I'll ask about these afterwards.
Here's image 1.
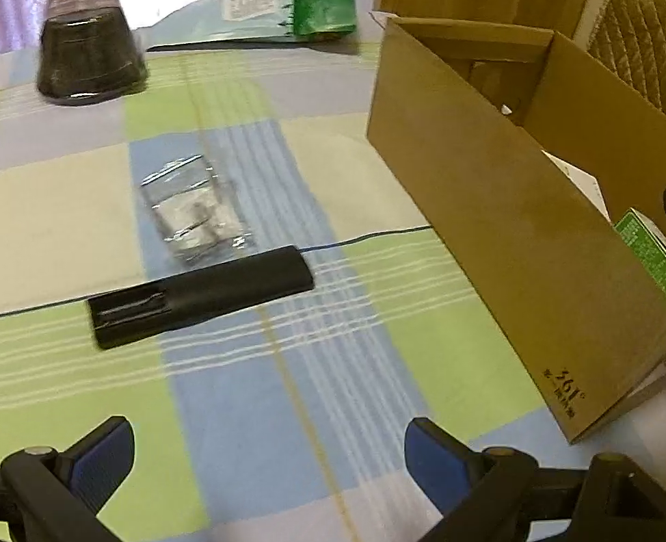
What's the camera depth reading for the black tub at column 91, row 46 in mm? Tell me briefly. About 445 mm from the camera.
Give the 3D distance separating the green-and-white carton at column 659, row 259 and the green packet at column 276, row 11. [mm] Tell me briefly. About 503 mm apart.
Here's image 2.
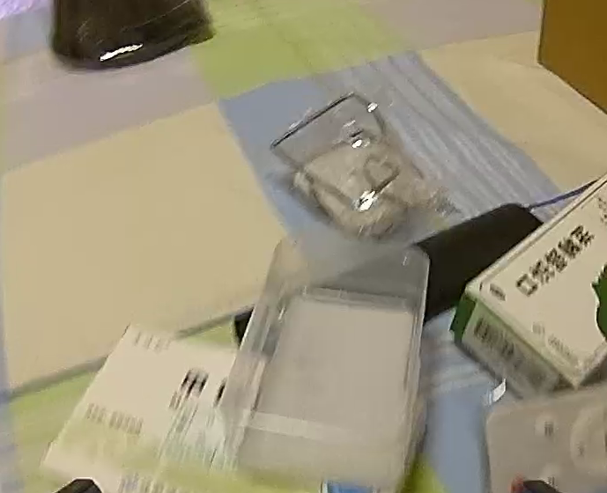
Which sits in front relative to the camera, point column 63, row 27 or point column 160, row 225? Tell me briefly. point column 160, row 225
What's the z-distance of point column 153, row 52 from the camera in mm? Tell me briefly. Depth: 461 mm.
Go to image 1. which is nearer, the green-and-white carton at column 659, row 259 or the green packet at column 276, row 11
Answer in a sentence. The green-and-white carton is nearer the lens.
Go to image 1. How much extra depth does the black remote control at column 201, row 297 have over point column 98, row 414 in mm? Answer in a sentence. That's about 56 mm.
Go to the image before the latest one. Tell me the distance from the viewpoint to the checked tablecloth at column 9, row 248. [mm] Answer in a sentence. It's roughly 333 mm from the lens.
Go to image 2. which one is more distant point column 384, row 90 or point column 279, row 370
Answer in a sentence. Point column 384, row 90 is the more distant one.
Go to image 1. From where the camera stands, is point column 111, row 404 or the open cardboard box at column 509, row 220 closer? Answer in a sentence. The nearer one is point column 111, row 404.
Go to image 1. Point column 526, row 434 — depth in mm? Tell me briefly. Depth: 299 mm.
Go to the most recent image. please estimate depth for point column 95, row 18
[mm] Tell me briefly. 447 mm or so.
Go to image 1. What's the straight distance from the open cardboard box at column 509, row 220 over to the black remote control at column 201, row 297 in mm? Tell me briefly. Straight line: 206 mm.
